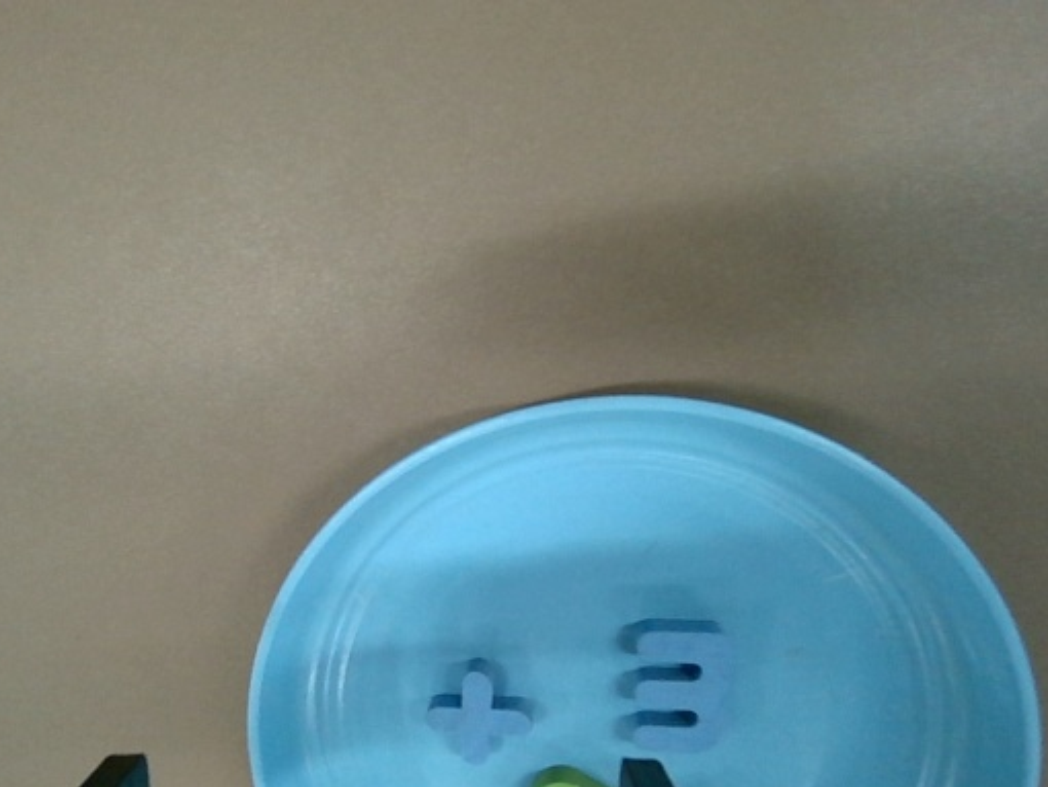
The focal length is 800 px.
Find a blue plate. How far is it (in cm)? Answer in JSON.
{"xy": [368, 640], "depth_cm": 22.9}
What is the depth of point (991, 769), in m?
0.197
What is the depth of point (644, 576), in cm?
21.6
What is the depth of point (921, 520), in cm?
17.8
